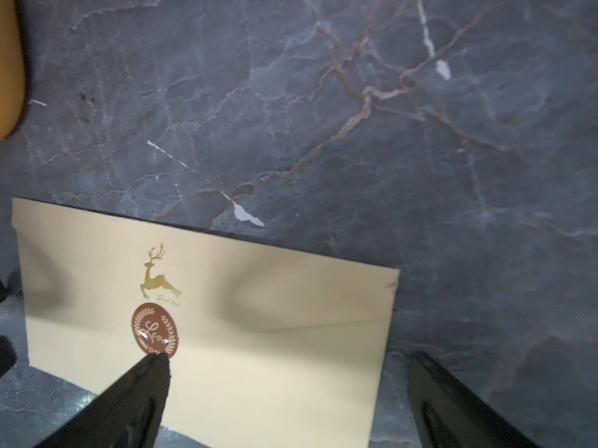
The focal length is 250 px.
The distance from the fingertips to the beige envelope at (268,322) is 2cm.
